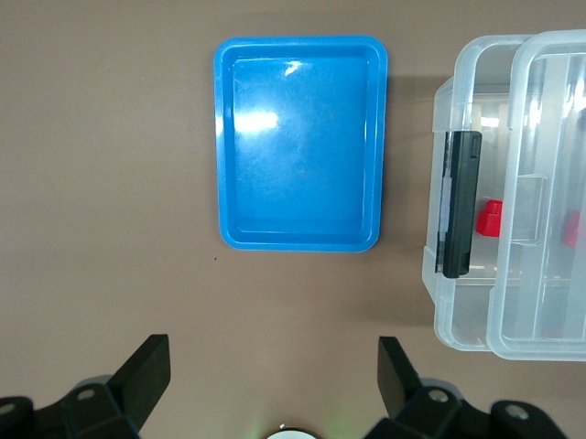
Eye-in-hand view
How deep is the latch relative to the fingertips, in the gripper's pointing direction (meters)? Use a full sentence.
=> The forward distance from the fingertips along the gripper's pointing direction to the latch is 0.262 m.
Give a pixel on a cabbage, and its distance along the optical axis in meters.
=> I can't spot any cabbage.
